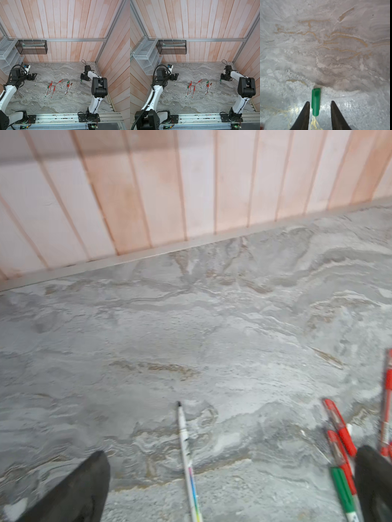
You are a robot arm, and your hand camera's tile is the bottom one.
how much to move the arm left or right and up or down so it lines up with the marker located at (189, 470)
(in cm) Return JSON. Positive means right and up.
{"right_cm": -4.7, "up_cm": -17.7}
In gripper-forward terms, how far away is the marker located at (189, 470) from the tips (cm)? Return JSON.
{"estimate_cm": 11.2}
